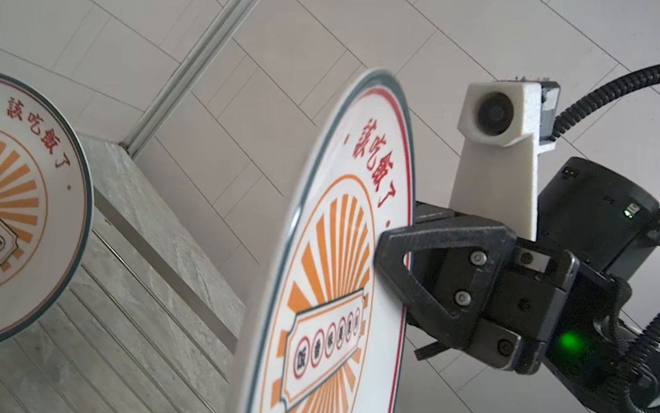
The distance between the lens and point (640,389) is 12.2 in.
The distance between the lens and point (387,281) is 8.3 in.
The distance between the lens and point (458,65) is 29.5 in.
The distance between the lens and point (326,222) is 5.1 in.
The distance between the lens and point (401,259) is 8.0 in.
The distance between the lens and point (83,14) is 22.3 in.
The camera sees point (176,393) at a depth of 16.6 in.
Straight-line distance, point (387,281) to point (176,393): 12.9 in.
